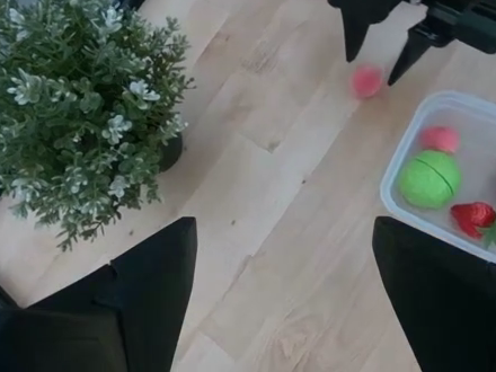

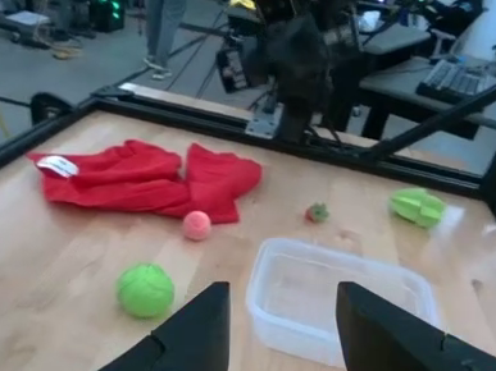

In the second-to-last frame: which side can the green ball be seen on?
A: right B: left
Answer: A
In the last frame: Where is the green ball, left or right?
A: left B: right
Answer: A
